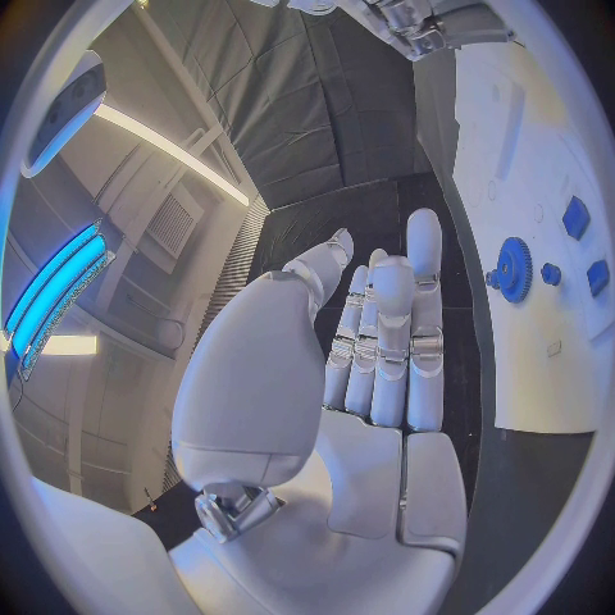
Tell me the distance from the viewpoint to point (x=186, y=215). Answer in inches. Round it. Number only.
59
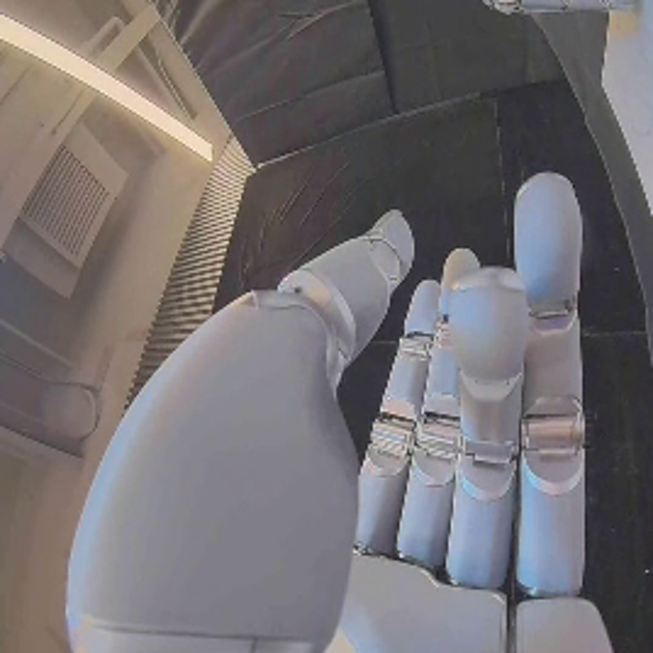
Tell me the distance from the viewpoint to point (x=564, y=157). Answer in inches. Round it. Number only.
30
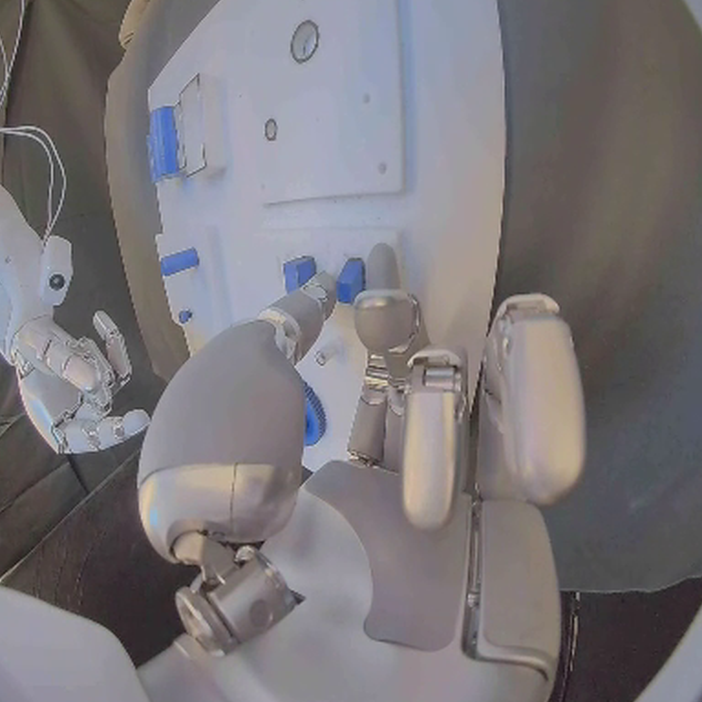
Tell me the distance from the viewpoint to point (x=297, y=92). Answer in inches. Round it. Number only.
5
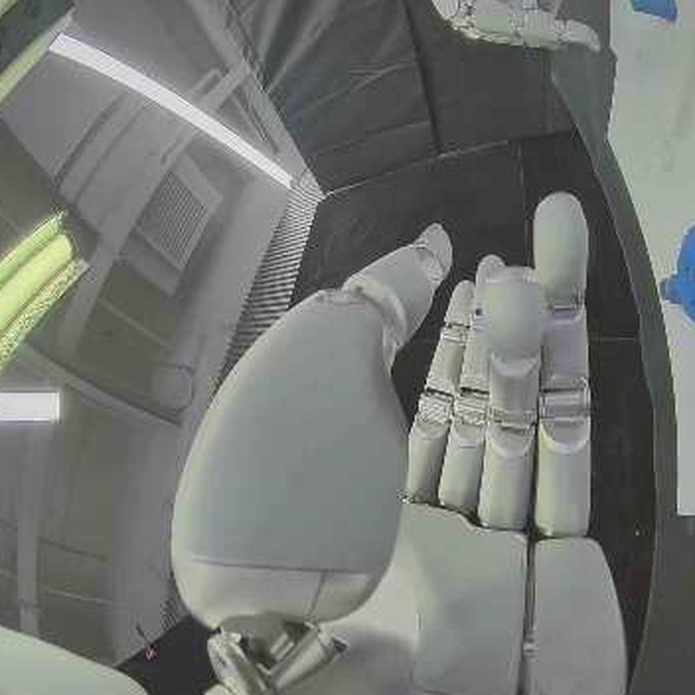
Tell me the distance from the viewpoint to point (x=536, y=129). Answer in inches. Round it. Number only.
30
